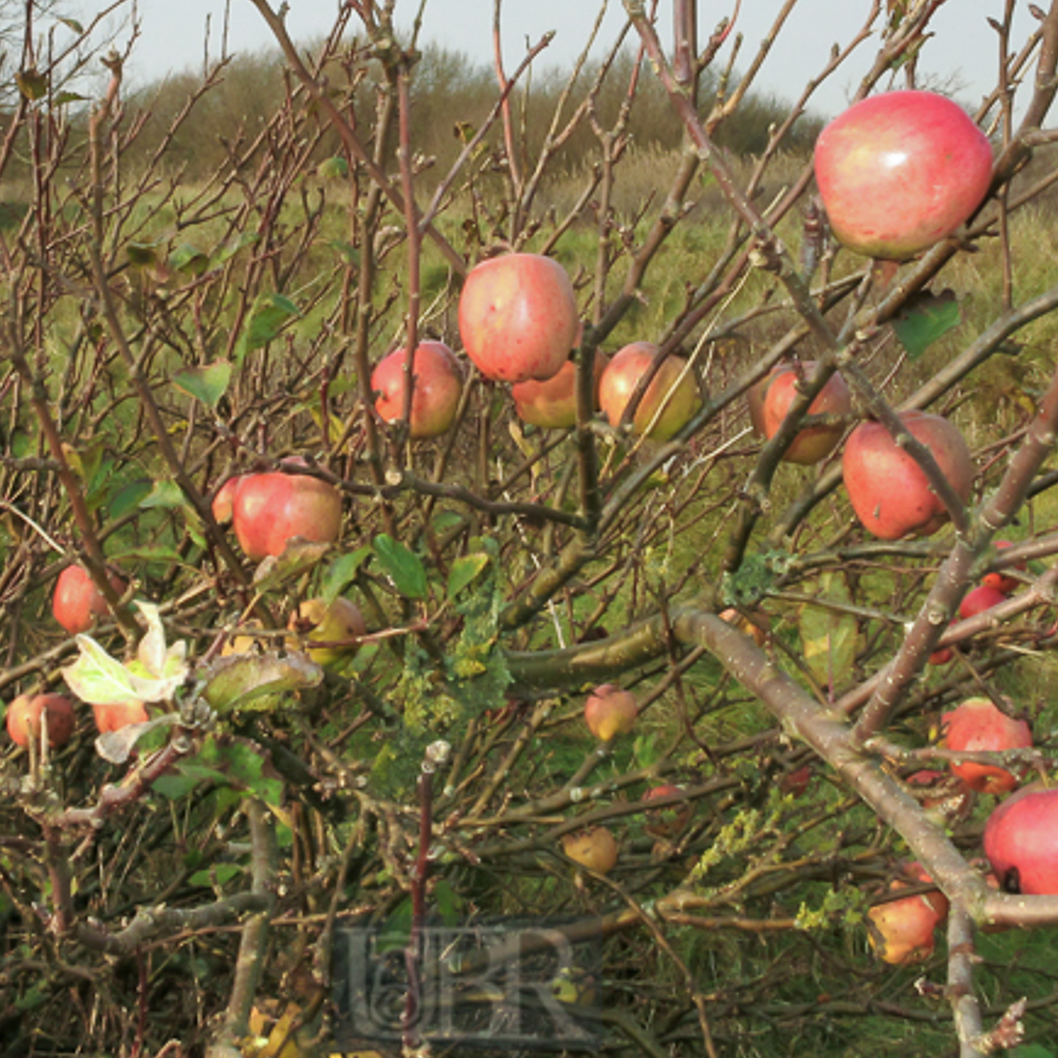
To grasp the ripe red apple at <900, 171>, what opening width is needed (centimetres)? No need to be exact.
roughly 7 cm

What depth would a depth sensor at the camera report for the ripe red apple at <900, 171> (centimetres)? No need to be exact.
roughly 62 cm

